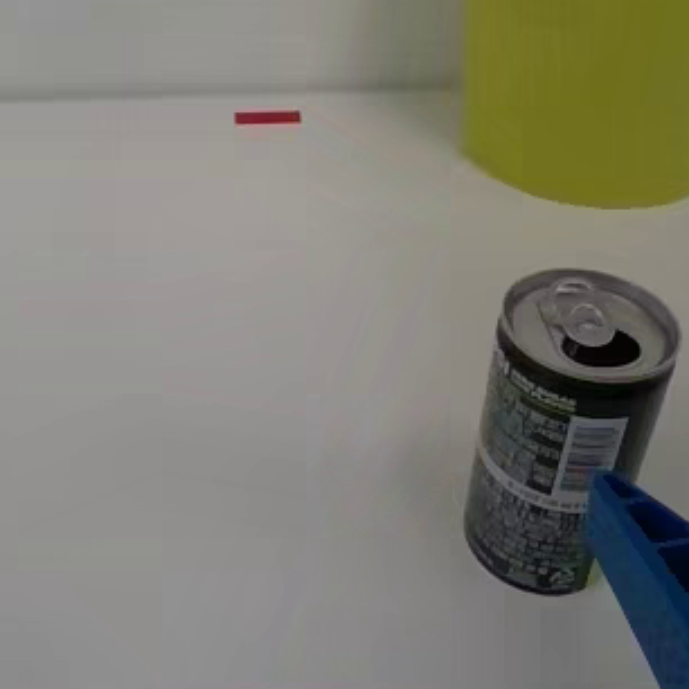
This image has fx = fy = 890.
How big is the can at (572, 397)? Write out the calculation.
Actual size ≈ 11.0 cm
Edges: (524, 591), (603, 274)
Size in the image = sqrt((603 - 524)^2 + (591 - 274)^2) = 327 px
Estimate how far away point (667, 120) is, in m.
0.47
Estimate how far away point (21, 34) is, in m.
0.62
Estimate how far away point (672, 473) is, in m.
0.34
